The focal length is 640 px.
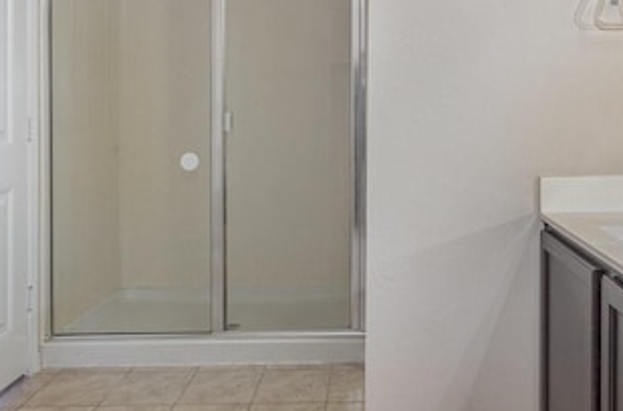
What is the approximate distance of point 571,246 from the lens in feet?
4.74

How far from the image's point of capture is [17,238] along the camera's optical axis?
289 cm

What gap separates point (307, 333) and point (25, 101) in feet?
5.28

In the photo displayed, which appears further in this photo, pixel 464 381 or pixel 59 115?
pixel 59 115

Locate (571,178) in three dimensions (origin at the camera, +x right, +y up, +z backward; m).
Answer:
(0.71, 0.07, -1.67)

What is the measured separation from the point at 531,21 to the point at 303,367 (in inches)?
76.1

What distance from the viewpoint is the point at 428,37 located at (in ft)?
5.46

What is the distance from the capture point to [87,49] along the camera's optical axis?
127 inches

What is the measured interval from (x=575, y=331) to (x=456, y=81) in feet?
2.29

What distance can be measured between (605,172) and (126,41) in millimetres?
2546

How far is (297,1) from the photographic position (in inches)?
122

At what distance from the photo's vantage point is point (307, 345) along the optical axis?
3.04 metres

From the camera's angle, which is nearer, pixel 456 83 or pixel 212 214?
pixel 456 83

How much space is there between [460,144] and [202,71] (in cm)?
181

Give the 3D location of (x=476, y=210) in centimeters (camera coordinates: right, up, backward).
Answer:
(46, -1, -172)

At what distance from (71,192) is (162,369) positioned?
942 millimetres

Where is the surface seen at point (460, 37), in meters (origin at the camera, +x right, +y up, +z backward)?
(0.41, 0.46, -1.66)

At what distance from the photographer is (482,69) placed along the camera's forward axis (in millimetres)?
1665

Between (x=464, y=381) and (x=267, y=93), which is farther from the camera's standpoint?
(x=267, y=93)

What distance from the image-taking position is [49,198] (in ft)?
10.1

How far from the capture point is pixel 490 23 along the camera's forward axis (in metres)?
1.64
